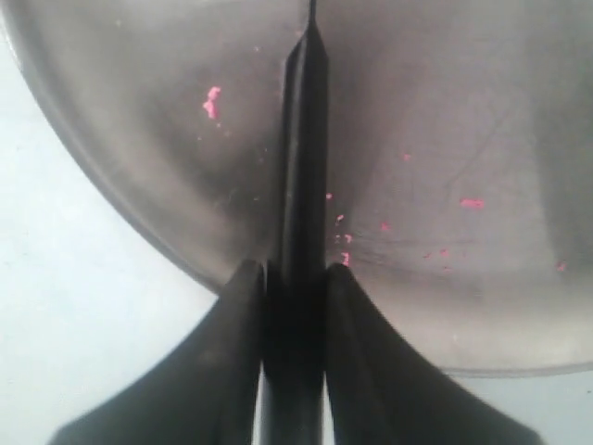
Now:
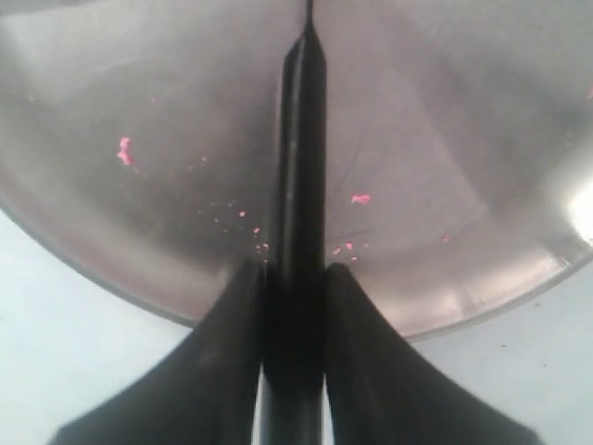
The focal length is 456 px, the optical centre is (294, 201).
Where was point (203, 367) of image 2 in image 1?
on the gripper
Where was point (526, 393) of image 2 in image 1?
out of view
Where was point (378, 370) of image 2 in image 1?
on the gripper
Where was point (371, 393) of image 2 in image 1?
on the gripper
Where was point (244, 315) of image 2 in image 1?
on the gripper
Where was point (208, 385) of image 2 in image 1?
on the gripper
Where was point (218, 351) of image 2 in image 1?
on the gripper
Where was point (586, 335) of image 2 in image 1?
out of view
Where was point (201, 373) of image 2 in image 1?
on the gripper
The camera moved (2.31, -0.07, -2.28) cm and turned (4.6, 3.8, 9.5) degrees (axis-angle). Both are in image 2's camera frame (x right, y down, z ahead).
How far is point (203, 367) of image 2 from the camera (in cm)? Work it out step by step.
Match in image 1: it moves with the camera, so can't triangulate
Estimated depth ≈ 7.5 cm
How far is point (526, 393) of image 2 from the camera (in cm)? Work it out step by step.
Match in image 1: out of view, so can't triangulate
Estimated depth ≈ 18.0 cm
